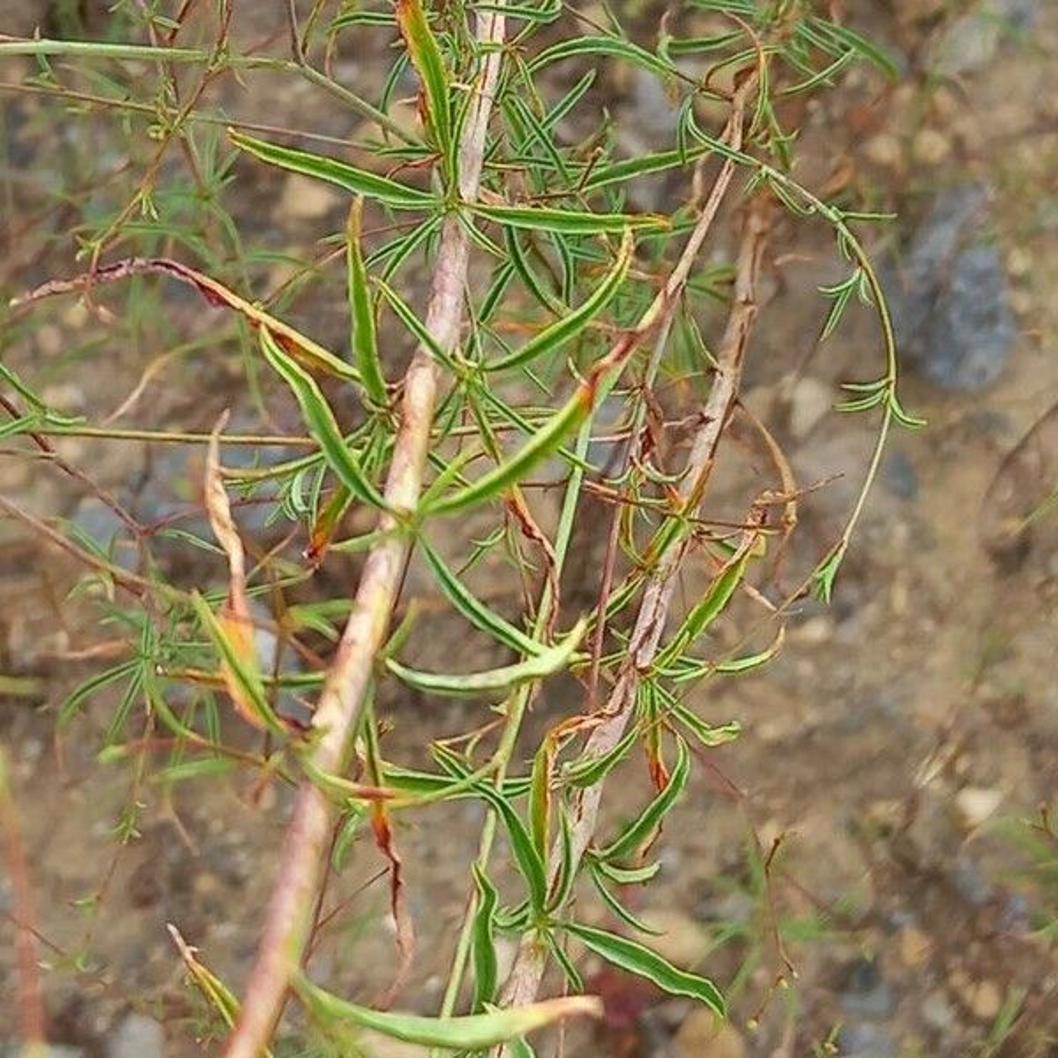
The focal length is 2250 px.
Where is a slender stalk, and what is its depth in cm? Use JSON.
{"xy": [575, 480], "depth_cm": 25.0}
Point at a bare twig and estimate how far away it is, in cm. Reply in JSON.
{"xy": [656, 581], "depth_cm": 27.6}
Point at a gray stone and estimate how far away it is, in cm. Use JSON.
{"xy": [953, 295], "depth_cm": 36.6}
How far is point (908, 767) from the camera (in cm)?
36.0
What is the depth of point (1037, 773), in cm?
35.6
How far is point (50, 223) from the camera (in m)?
0.390
